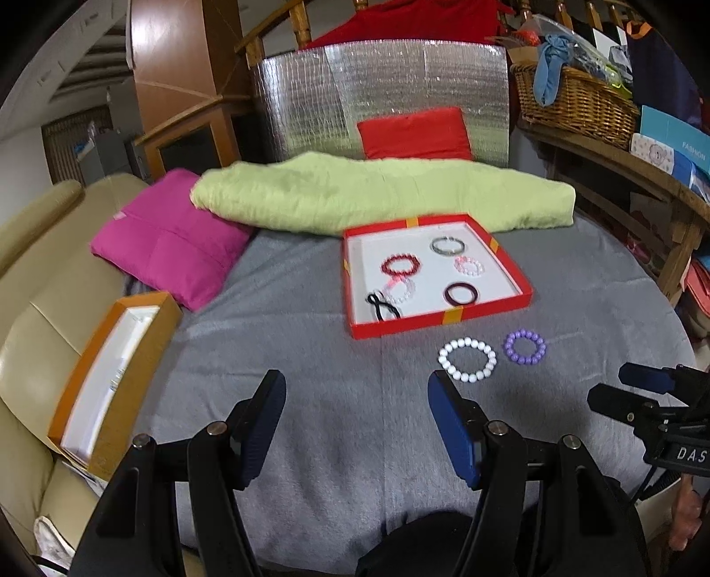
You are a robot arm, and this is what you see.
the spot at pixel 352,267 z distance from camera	48.0 cm.
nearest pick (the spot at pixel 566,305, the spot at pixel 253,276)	The spot at pixel 566,305.
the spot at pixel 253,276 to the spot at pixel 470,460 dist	49.6 cm.
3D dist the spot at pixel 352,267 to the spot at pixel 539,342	32.8 cm.
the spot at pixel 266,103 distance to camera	82.9 cm.
